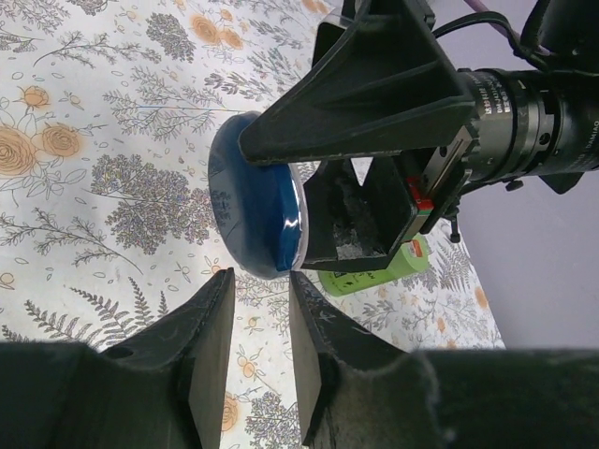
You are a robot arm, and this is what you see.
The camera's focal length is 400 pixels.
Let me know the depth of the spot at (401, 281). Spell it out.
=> Fifty-seven centimetres
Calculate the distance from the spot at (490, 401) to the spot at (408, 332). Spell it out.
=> Fifty-four centimetres
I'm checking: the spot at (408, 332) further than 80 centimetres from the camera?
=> No
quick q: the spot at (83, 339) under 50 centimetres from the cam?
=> Yes
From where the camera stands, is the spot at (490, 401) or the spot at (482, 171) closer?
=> The spot at (490, 401)
